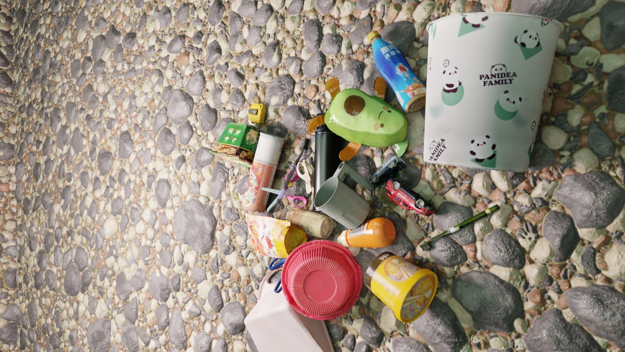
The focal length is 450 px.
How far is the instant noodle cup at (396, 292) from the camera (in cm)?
94.1
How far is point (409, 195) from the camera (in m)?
0.95
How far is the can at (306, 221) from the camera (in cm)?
113.0
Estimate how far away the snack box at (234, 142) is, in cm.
128.1
